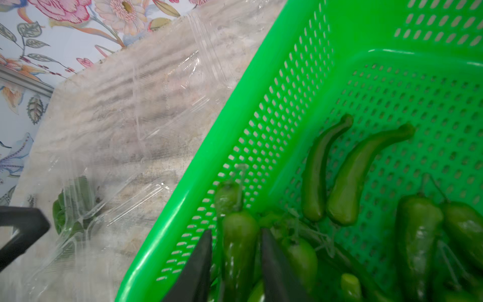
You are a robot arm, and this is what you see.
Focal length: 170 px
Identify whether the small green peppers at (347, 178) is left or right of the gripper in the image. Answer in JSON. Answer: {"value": "right"}
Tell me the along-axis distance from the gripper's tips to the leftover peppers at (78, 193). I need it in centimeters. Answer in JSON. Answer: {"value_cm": 21.8}
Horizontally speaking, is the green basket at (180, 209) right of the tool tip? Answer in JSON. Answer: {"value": false}
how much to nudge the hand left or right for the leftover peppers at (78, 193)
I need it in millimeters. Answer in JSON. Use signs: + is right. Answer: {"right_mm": -343}
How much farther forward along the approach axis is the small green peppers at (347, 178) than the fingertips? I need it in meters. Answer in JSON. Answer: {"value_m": 0.043}
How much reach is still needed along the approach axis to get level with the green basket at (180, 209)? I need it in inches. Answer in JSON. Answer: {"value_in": 1.1}
